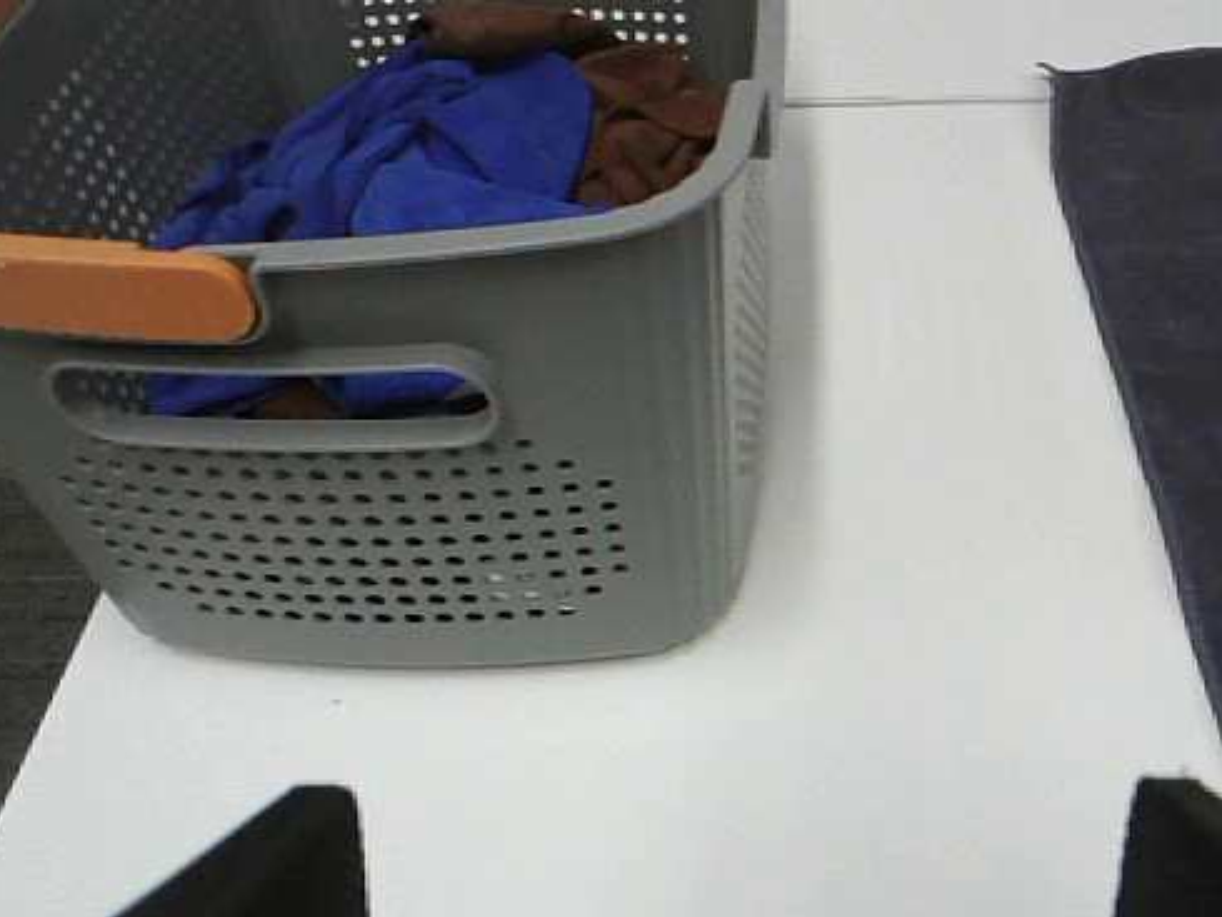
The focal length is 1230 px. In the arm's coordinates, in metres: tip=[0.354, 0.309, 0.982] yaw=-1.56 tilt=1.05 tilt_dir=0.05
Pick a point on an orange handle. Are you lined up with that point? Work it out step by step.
Orange handle: at (8, 281)
Where the gripper would land, going straight down: below the picture
Offset right in the picture ≈ -0.179 m
Offset up in the picture ≈ 0.186 m
Picture right, in the arm's axes = (cos(yaw), sin(yaw)) = (cos(-1.56), sin(-1.56)) = (0.011, -1.000)
Picture up, in the arm's axes = (-sin(yaw), cos(yaw)) = (1.000, 0.011)
Move = offset right · picture right + offset up · picture up = -0.179 · (0.011, -1.000) + 0.186 · (1.000, 0.011) = (0.184, 0.181) m
New position = tip + move = (0.354, 0.309) + (0.184, 0.181) = (0.538, 0.490) m
Distance to move = √(0.184² + 0.181²) = 0.258 m
Lined up (within 0.02 m)? 0.258 ≥ 0.02, so no
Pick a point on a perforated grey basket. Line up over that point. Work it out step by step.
Perforated grey basket: at (571, 523)
Where the gripper would land, going straight down: below the picture
Offset right in the picture ≈ -0.059 m
Offset up in the picture ≈ 0.193 m
Picture right, in the arm's axes = (cos(yaw), sin(yaw)) = (cos(-1.56), sin(-1.56)) = (0.011, -1.000)
Picture up, in the arm's axes = (-sin(yaw), cos(yaw)) = (1.000, 0.011)
Move = offset right · picture right + offset up · picture up = -0.059 · (0.011, -1.000) + 0.193 · (1.000, 0.011) = (0.192, 0.061) m
New position = tip + move = (0.354, 0.309) + (0.192, 0.061) = (0.546, 0.370) m
Distance to move = √(0.192² + 0.061²) = 0.201 m
Lined up already (within 0.02 m)? 0.201 ≥ 0.02, so no
